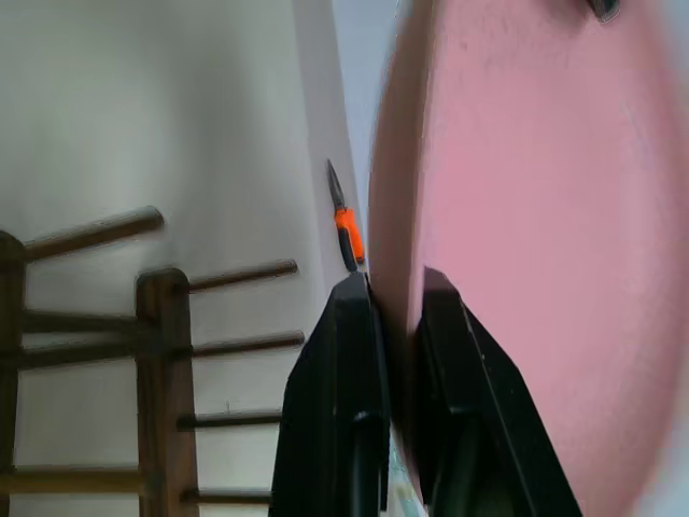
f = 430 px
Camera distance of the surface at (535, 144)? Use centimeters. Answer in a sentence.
The range from the camera to the surface at (535, 144) is 14.1 cm.
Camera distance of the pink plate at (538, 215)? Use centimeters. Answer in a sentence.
The range from the camera to the pink plate at (538, 215) is 14.2 cm.
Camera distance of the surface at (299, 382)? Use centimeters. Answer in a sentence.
The range from the camera to the surface at (299, 382) is 6.4 cm.
